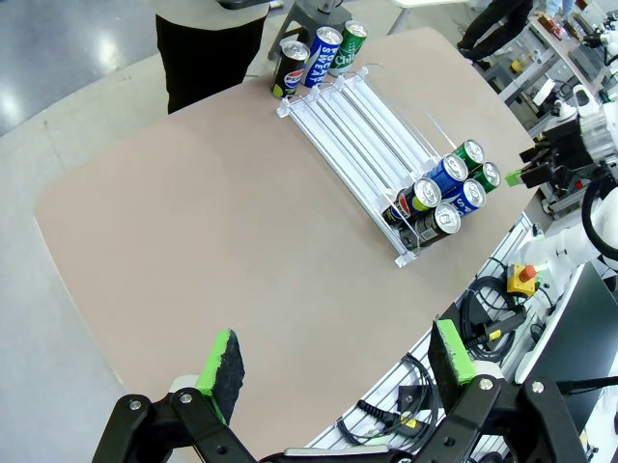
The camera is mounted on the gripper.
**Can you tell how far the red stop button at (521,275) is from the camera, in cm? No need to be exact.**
81

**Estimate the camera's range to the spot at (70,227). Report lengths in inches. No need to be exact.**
19

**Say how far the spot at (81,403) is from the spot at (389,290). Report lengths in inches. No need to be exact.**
49

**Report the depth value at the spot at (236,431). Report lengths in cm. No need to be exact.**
46

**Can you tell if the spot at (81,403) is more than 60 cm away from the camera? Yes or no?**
Yes.

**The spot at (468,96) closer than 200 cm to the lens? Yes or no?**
Yes.

